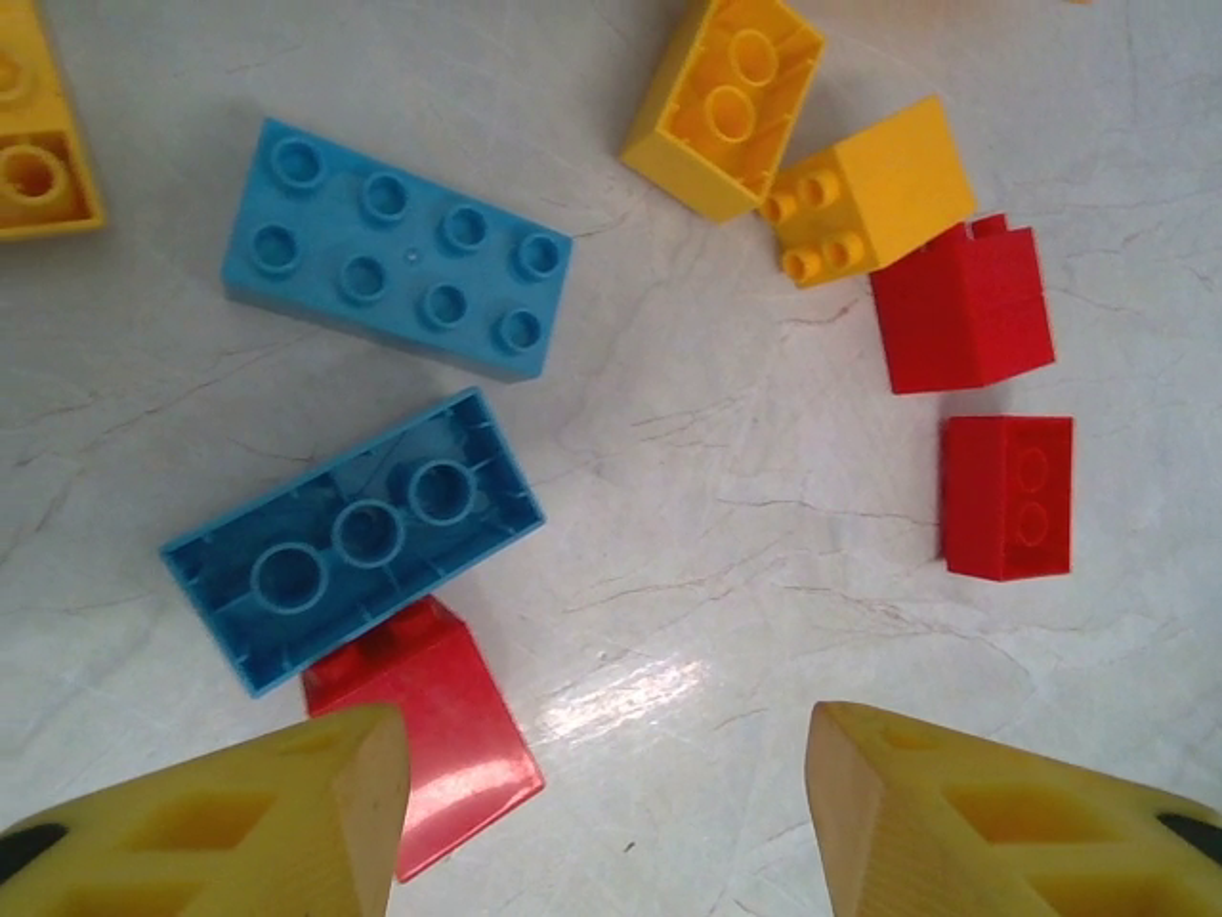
Switching this landscape shot to portrait by rotating it 90 degrees to the right, is the blue lego at (316, 562) below or above the red lego at (961, 304)?
=> above
Going from the bottom of the image toward the top, which do you get to later: the red lego at (961, 304) or the blue lego at (316, 562)?
=> the red lego
A tool is carried from the blue lego at (316, 562) straight over to the red lego at (961, 304). Does it head right or left in the picture?
=> right
